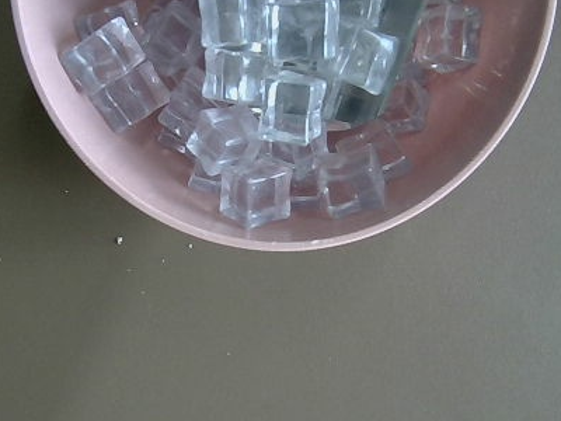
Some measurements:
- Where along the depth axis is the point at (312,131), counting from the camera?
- 253 millimeters
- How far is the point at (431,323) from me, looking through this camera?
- 352 millimeters
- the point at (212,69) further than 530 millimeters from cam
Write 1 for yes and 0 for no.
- 0
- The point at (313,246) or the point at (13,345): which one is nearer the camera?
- The point at (313,246)
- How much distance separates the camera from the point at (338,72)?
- 250 millimeters
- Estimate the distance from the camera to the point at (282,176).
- 264 millimeters
